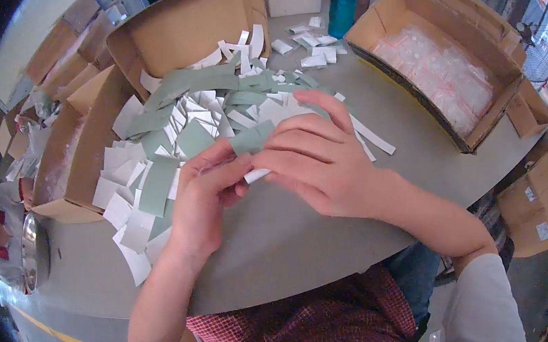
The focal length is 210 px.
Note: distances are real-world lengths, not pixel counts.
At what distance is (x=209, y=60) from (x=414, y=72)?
0.442 m

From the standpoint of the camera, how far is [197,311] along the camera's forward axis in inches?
9.63

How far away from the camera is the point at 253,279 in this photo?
0.249 meters

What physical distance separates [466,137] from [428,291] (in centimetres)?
36.2

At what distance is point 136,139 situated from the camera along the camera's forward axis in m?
0.350

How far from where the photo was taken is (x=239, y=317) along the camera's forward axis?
374 millimetres

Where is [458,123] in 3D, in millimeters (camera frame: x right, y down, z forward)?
(337, -93, 269)

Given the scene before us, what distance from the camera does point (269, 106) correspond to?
1.107 feet

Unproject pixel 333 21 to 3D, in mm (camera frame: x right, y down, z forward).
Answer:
(136, -371, 407)

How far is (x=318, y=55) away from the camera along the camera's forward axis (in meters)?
0.392

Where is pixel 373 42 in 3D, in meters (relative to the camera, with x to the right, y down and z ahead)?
(0.206, -0.281, 0.352)

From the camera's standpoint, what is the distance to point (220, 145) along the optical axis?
0.727 feet

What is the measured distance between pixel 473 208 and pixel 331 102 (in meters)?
0.333

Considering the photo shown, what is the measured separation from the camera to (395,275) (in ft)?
1.238

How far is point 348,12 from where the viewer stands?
37.8cm

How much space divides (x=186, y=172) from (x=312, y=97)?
0.472ft
